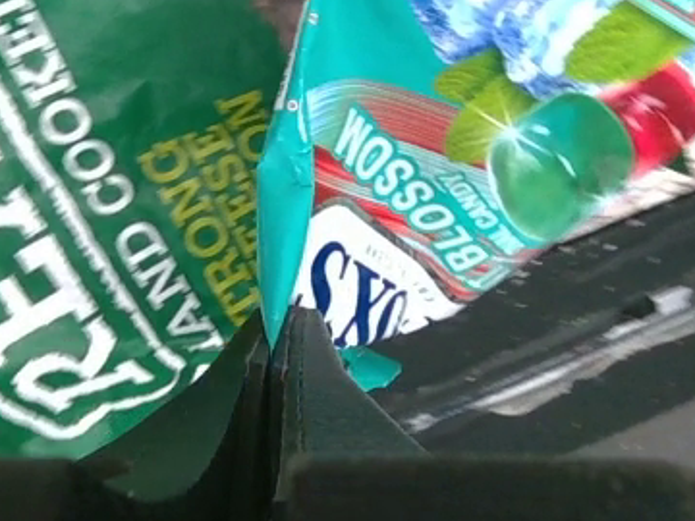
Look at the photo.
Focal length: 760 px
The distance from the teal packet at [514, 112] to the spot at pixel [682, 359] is 0.26 m.
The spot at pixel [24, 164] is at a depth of 0.19 m.
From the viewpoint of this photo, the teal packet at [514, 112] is 0.15 m away.
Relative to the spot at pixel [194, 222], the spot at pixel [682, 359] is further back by 0.15 m.
